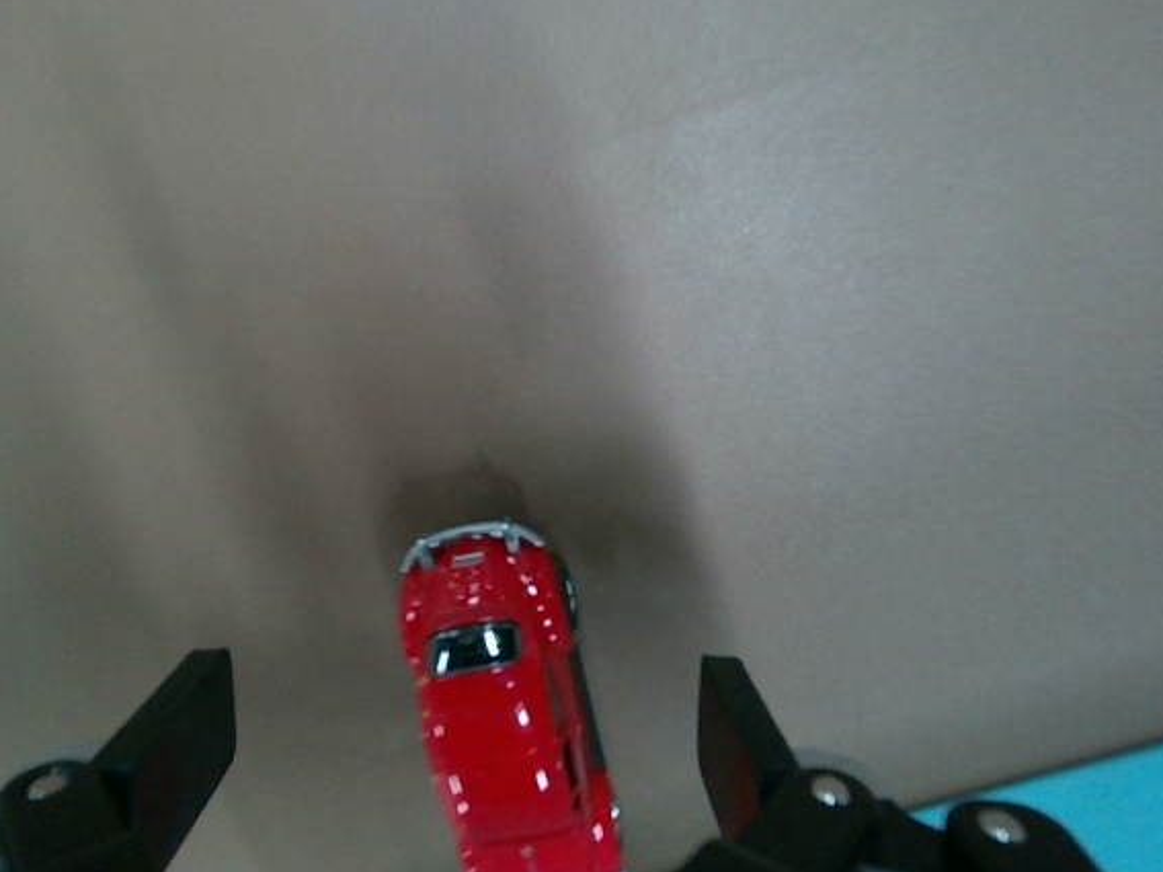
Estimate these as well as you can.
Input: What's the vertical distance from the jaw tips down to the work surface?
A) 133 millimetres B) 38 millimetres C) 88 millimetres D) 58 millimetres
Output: D)
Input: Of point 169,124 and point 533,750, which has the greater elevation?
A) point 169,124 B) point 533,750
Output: B)
